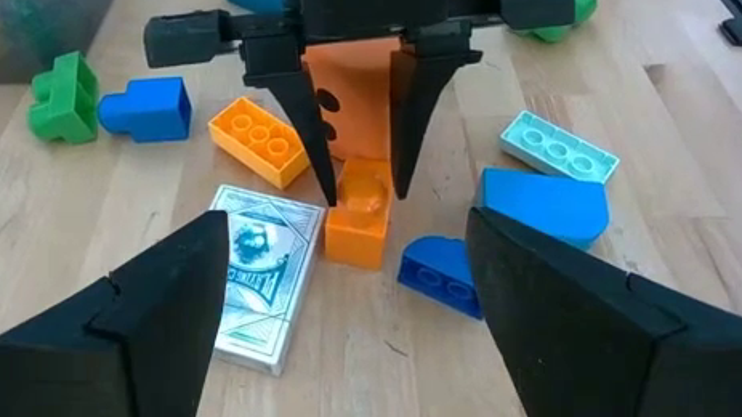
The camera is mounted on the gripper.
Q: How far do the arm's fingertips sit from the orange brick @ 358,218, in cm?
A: 16 centimeters
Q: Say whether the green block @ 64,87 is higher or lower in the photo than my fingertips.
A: higher
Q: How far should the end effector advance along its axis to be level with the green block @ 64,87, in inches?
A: 10 inches
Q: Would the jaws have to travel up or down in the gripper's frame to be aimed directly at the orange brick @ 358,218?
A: down
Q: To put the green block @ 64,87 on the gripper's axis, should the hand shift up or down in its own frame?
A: down
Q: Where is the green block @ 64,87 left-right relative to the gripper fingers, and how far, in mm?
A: 170 millimeters left
